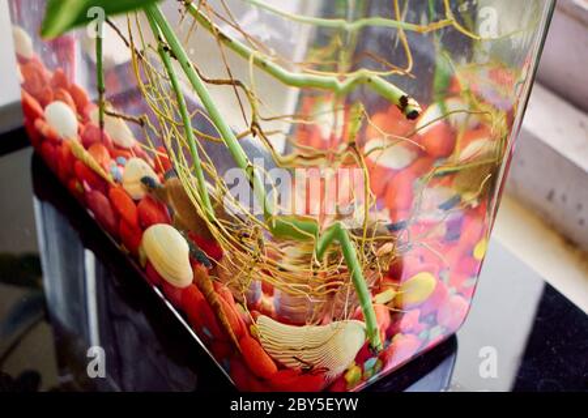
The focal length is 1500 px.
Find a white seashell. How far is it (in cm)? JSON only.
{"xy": [312, 344], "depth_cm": 56.3}
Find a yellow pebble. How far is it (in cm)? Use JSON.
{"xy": [416, 290], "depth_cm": 59.1}
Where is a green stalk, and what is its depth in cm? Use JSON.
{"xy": [211, 107], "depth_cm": 53.9}
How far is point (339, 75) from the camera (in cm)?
50.8
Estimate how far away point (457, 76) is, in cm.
54.3
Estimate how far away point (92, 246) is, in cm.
69.3
